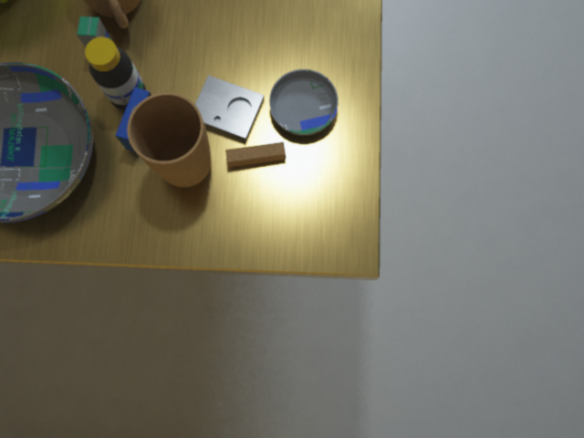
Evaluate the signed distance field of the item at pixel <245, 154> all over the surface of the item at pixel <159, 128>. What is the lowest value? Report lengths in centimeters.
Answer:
1.6 cm.
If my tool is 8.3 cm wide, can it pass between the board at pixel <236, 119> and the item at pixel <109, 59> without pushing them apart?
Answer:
Nope.
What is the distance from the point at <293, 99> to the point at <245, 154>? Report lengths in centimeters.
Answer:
8.7 cm.
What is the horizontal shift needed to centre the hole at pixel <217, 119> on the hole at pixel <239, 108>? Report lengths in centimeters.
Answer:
2.7 cm.
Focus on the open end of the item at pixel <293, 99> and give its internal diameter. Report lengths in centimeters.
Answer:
7.2 cm.
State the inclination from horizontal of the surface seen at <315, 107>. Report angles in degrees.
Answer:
0°.
